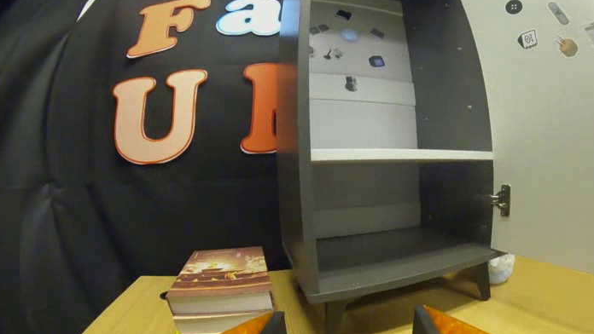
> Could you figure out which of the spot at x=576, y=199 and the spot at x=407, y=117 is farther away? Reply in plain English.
The spot at x=407, y=117, it's more distant.
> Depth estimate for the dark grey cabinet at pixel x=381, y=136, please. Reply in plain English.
0.666 metres or so.
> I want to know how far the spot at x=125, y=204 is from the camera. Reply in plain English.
Maybe 0.718 metres.
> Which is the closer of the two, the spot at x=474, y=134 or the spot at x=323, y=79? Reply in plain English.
It's the spot at x=474, y=134.
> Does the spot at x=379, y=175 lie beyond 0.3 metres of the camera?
Yes
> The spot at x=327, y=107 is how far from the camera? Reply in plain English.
Its depth is about 0.640 metres.
